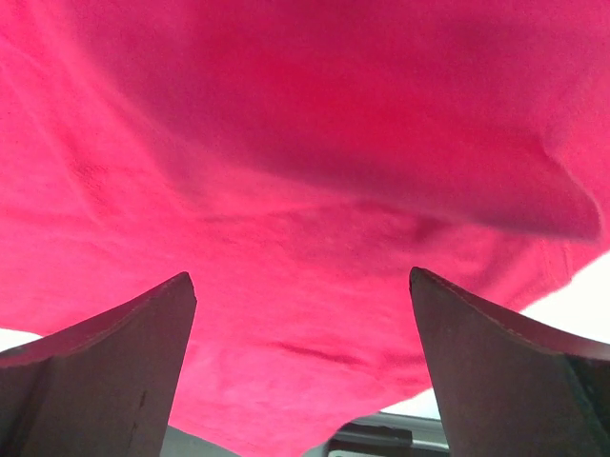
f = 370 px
Robot self-check: advance 5 centimetres in gripper direction; still short of the red cloth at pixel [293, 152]? -> no
For alignment with the red cloth, what lateral step should the arm take? -> left by 0.4 centimetres
